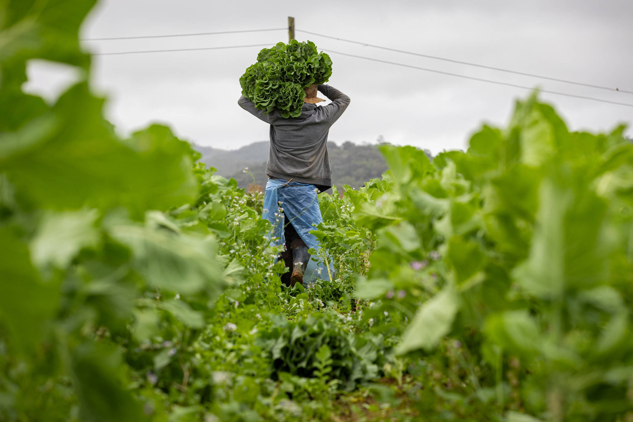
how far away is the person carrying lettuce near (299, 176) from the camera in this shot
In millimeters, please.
About 4723 millimeters.
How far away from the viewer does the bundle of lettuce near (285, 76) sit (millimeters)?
About 4580 millimeters.
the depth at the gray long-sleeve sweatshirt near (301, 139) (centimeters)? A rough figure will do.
About 470 centimeters.
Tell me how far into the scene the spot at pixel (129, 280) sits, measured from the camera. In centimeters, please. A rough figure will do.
About 202 centimeters.
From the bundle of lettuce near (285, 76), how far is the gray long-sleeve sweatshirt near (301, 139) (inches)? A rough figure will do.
About 20 inches.
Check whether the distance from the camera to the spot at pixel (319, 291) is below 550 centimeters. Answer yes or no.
Yes.
